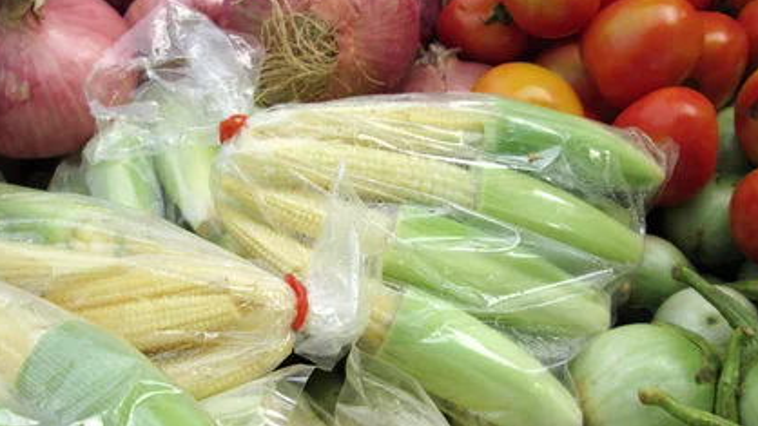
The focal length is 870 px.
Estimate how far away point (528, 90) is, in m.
0.336
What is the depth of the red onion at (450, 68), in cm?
39.6
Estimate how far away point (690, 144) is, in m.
0.325
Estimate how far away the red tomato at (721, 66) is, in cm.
37.0
